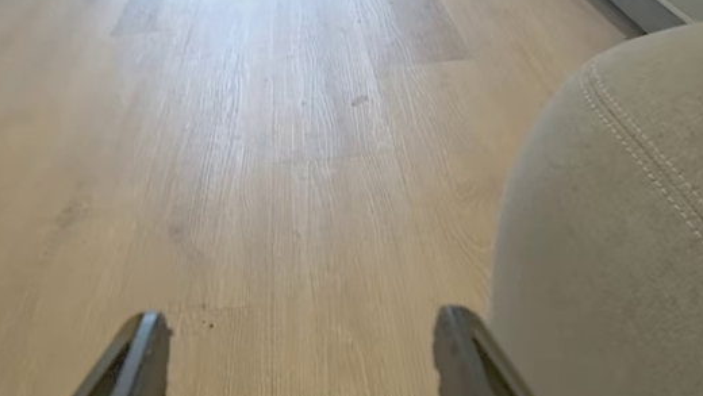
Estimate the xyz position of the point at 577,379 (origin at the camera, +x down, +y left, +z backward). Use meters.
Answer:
(0.094, -0.115, -0.353)

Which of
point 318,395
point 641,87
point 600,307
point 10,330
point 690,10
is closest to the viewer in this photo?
point 600,307

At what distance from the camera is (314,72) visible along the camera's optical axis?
126.6 cm

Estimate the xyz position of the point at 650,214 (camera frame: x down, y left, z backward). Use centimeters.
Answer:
(0.8, -13.5, -31.6)

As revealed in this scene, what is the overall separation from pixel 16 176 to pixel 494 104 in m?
0.76

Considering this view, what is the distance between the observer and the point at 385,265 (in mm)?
800

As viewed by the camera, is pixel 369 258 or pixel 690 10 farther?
pixel 690 10

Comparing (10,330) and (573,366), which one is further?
(10,330)

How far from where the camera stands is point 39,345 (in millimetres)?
719

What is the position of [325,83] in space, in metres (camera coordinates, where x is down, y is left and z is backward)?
(-0.203, 0.048, -1.222)

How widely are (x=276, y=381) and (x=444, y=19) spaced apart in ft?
3.18

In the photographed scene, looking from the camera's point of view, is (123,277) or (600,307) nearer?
(600,307)

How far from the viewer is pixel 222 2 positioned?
162.8 cm

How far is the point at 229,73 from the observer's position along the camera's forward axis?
4.210 feet

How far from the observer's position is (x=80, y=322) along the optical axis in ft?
2.45

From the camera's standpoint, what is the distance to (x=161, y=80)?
128.5cm

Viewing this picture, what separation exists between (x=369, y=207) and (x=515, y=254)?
453mm

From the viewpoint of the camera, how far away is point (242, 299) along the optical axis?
2.507 feet

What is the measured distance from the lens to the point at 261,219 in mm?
890

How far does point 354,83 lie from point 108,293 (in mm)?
610

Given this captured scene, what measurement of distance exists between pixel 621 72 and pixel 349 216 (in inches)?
20.45

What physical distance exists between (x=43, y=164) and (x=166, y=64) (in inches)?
14.92

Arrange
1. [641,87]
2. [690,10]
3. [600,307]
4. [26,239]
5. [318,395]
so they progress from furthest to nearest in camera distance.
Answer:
1. [690,10]
2. [26,239]
3. [318,395]
4. [641,87]
5. [600,307]
